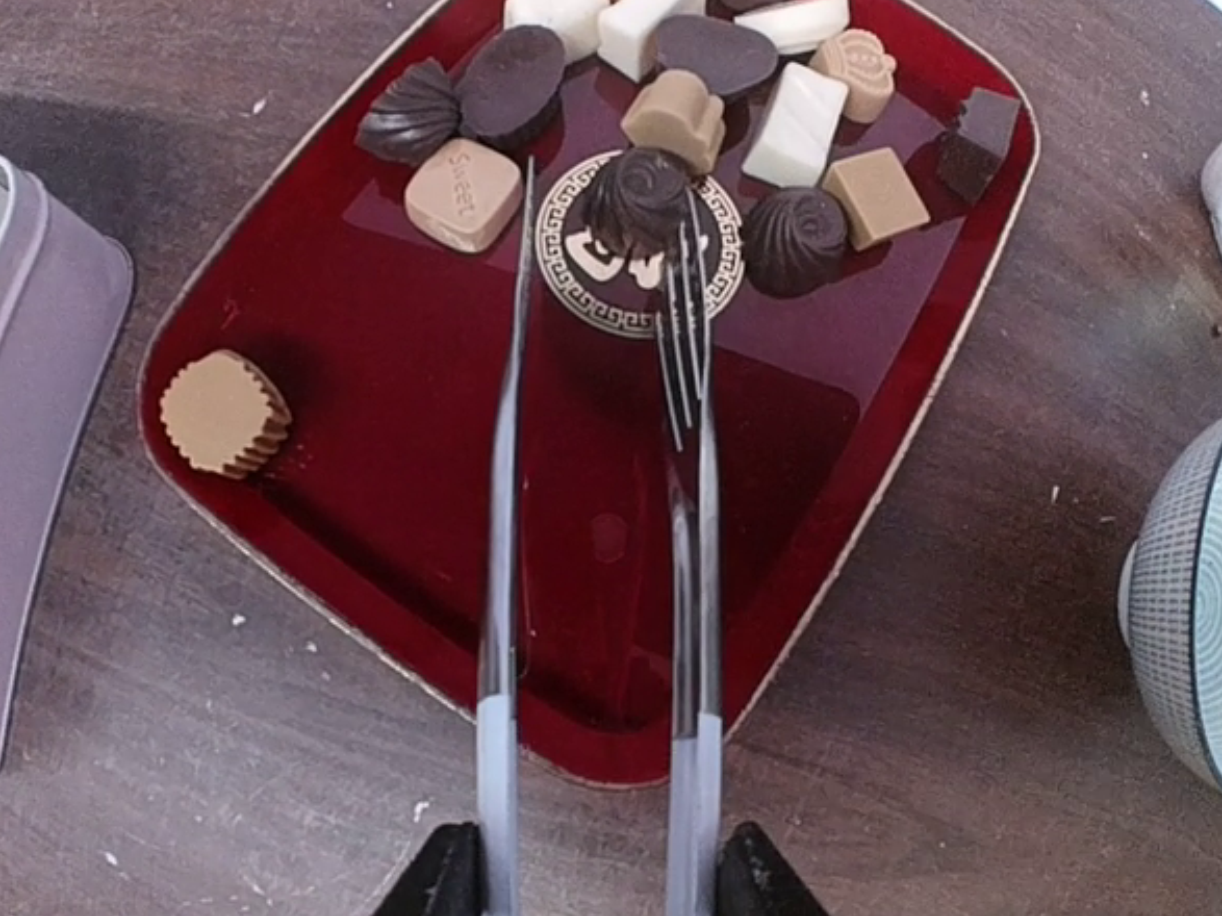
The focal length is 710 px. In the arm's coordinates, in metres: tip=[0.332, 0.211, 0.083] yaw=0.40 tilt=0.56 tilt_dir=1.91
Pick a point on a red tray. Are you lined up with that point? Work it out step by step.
Red tray: pixel (379, 327)
Spot straight below the gripper: (588, 764)
Gap right in the image: about -0.051 m
Gap up in the image: about 0.104 m
Image right, in the arm's axes = (cos(yaw), sin(yaw)) = (cos(0.40), sin(0.40)) = (0.921, 0.389)
Image up, in the arm's axes = (-sin(yaw), cos(yaw)) = (-0.389, 0.921)
Move = gap right * image right + gap up * image up = -0.051 * (0.921, 0.389) + 0.104 * (-0.389, 0.921) = (-0.087, 0.076) m
Goal = tip + move = (0.332, 0.211) + (-0.087, 0.076) = (0.245, 0.287) m
Length of the move = sqrt((-0.087)^2 + 0.076^2) = 0.116 m
Lined up (within 0.02 m)? 0.116 >= 0.02, so no
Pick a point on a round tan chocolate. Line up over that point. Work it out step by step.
Round tan chocolate: pixel (223, 411)
Spot straight below the gripper: (588, 764)
Gap right in the image: about -0.083 m
Gap up in the image: about 0.079 m
Image right, in the arm's axes = (cos(yaw), sin(yaw)) = (cos(0.40), sin(0.40)) = (0.921, 0.389)
Image up, in the arm's axes = (-sin(yaw), cos(yaw)) = (-0.389, 0.921)
Move = gap right * image right + gap up * image up = -0.083 * (0.921, 0.389) + 0.079 * (-0.389, 0.921) = (-0.107, 0.040) m
Goal = tip + move = (0.332, 0.211) + (-0.107, 0.040) = (0.225, 0.251) m
Length of the move = sqrt((-0.107)^2 + 0.040^2) = 0.114 m
Lined up before the move (within 0.02 m)? 0.114 >= 0.02, so no
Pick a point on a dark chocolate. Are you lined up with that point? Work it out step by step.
Dark chocolate: pixel (796, 232)
Spot straight below the gripper: (588, 764)
Gap right in the image: about 0.054 m
Gap up in the image: about 0.122 m
Image right, in the arm's axes = (cos(yaw), sin(yaw)) = (cos(0.40), sin(0.40)) = (0.921, 0.389)
Image up, in the arm's axes = (-sin(yaw), cos(yaw)) = (-0.389, 0.921)
Move = gap right * image right + gap up * image up = 0.054 * (0.921, 0.389) + 0.122 * (-0.389, 0.921) = (0.002, 0.133) m
Goal = tip + move = (0.332, 0.211) + (0.002, 0.133) = (0.334, 0.344) m
Length of the move = sqrt(0.002^2 + 0.133^2) = 0.133 m
Lined up (within 0.02 m)? 0.133 >= 0.02, so no
